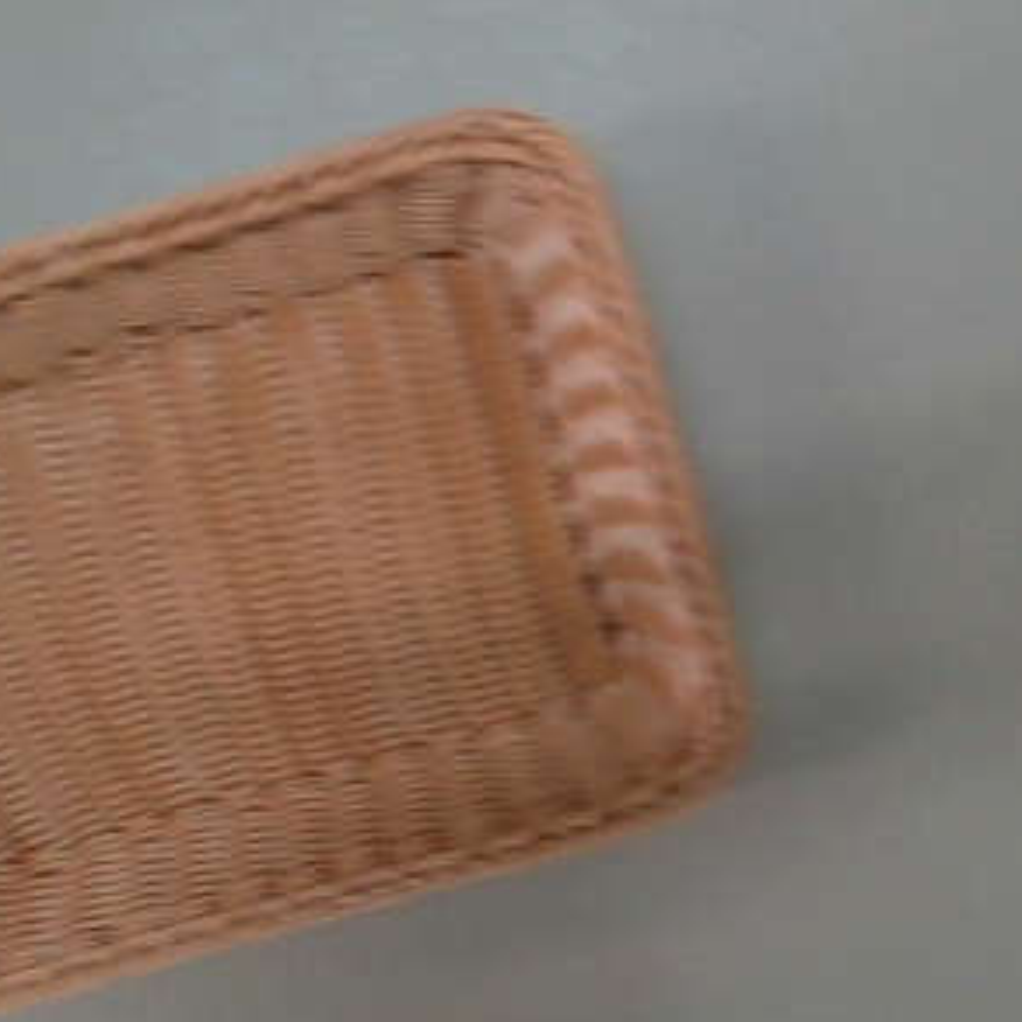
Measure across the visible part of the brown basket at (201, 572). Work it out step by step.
Real size ≈ 24.3 cm
Opposite edges: (58, 234), (271, 934)
Size in pixels = √((271 - 58)² + (934 - 234)²) = 732 px
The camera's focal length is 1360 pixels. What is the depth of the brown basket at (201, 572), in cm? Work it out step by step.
Distance = focal length × real size / size in pixels = 1360 × 24.3 / 732 = 45.1 cm
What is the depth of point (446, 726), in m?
0.518
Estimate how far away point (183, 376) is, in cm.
48.2
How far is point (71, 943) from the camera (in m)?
0.490
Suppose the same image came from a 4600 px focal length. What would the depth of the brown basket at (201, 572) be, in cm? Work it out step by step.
Distance = focal length × real size / size in pixels = 4600 × 24.3 / 732 = 152.7 cm
